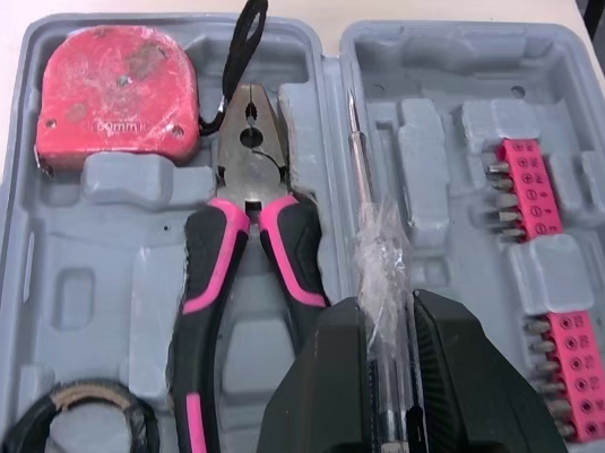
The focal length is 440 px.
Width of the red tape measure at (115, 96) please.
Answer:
Around 5.8 cm across.
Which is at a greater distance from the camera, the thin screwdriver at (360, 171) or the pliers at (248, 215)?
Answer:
The pliers is the farther one.
